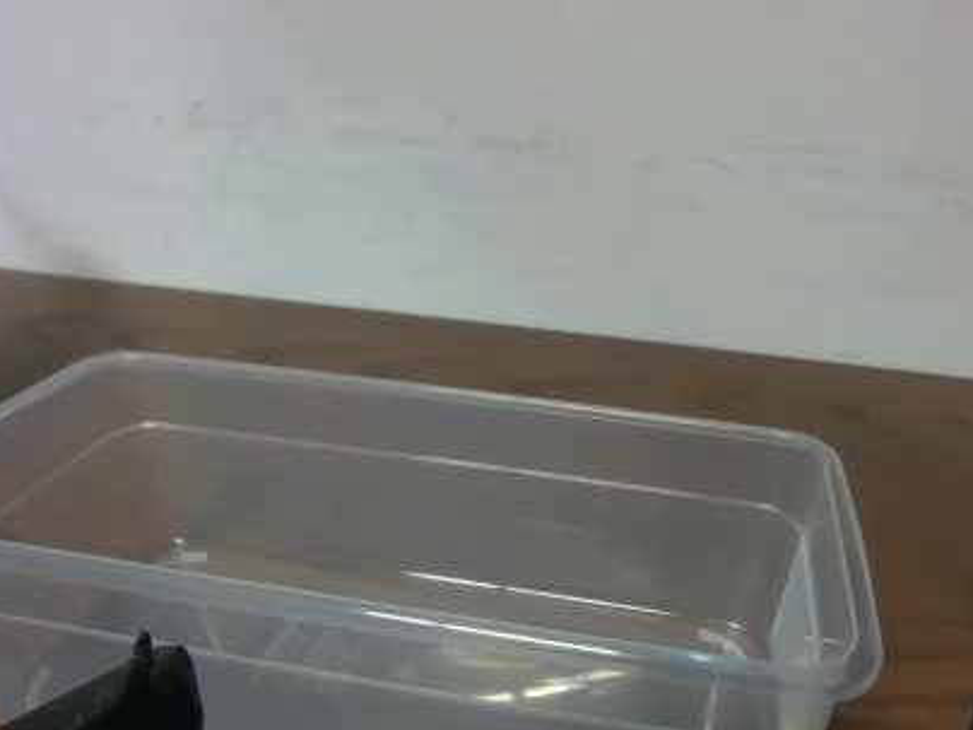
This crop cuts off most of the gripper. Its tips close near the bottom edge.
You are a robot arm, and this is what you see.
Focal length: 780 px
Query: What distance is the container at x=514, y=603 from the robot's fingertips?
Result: 26.5 cm from the fingertips.
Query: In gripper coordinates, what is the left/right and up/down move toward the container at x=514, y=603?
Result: The gripper should go 3.4 cm to the left and 14.7 cm down.
